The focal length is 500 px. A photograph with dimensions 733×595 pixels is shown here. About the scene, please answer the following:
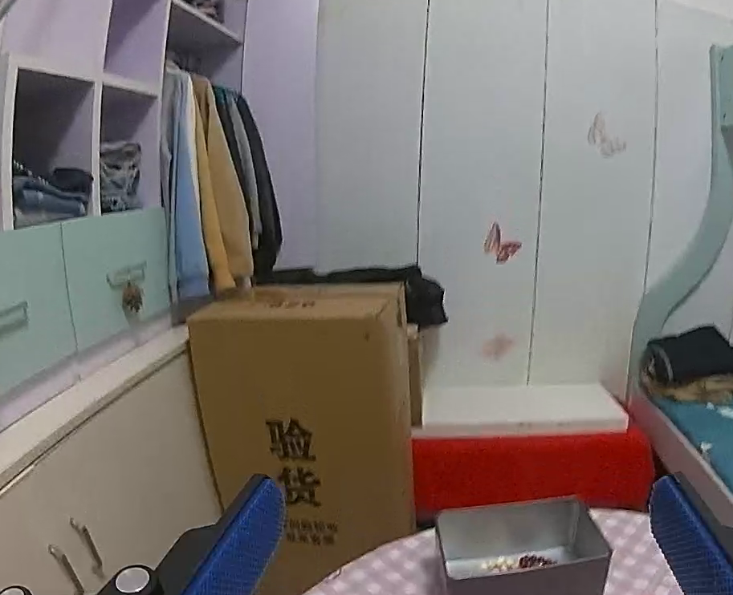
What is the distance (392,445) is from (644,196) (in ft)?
3.955

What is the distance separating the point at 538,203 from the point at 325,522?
1176 millimetres

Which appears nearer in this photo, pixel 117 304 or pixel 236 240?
pixel 117 304

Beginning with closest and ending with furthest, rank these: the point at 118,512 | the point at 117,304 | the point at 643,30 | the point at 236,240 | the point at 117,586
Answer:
the point at 117,586 < the point at 118,512 < the point at 117,304 < the point at 236,240 < the point at 643,30

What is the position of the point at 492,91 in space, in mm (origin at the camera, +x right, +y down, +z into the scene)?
(386, -692, 1507)

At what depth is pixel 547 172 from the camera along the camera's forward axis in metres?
1.531

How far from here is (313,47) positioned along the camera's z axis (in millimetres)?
1501

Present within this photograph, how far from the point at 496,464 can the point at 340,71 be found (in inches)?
53.68

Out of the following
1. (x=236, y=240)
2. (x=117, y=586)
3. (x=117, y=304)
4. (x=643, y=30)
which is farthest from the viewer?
(x=643, y=30)

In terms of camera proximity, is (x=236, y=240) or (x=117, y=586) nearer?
(x=117, y=586)

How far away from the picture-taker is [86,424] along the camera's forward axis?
27.81 inches

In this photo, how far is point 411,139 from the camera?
1.581 m

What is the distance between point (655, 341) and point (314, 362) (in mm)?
1163

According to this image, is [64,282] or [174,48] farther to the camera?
[174,48]

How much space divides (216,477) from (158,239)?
0.570m

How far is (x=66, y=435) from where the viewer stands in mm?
657

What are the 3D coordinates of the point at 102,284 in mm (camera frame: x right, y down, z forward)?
(-537, -38, 900)

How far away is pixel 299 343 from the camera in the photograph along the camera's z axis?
3.209 feet

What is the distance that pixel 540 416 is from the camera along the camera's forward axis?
1410 millimetres

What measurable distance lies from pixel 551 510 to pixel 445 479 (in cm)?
103.0

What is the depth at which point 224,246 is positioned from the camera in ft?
3.899

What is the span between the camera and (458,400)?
1.592 m

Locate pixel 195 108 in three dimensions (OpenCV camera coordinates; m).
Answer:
(-0.447, -0.473, 1.140)
